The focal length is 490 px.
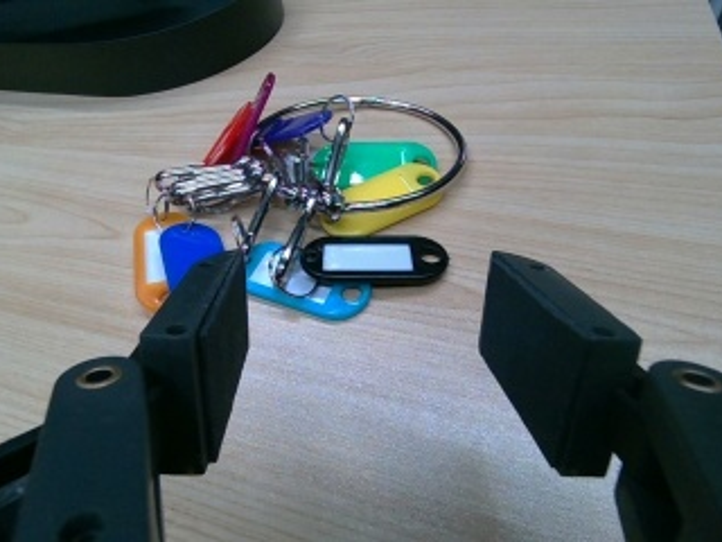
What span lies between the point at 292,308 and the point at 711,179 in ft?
0.500

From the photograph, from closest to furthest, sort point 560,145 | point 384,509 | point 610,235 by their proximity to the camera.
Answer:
point 384,509, point 610,235, point 560,145

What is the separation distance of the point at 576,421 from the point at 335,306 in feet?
0.286

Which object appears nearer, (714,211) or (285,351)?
(285,351)

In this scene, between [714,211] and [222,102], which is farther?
[222,102]

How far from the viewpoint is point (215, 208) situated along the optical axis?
183mm

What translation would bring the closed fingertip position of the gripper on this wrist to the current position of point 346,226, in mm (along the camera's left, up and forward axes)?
(6, 22, 57)

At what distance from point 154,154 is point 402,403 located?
163mm

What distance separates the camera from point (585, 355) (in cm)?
7.1

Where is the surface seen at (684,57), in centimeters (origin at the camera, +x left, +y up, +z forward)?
(-14.6, 9.7, 23.2)

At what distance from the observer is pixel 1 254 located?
184 millimetres

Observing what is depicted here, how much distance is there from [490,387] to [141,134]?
198mm

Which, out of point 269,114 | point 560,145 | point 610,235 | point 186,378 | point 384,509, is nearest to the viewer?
point 186,378

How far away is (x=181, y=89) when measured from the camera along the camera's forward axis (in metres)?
0.256

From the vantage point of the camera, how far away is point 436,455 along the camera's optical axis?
123mm

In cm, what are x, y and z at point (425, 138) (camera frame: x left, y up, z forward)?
(-2.7, 5.5, 20.8)

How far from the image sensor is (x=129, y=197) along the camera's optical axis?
20.0cm

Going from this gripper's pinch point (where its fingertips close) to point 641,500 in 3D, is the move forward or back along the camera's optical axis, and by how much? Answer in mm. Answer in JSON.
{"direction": "back", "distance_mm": 46}

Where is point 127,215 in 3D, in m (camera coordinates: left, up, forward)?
(0.095, 0.023, 0.193)

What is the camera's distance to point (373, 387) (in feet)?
0.447

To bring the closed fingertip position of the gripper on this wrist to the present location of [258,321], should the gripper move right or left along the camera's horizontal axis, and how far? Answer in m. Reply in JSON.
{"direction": "left", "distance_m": 0.033}

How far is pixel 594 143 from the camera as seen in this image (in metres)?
0.197

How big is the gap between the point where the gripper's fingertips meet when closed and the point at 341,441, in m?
0.041

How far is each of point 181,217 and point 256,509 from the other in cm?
10.9

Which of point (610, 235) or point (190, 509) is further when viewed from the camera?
point (610, 235)

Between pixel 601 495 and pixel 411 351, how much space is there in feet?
0.184

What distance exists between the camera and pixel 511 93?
22.5 cm
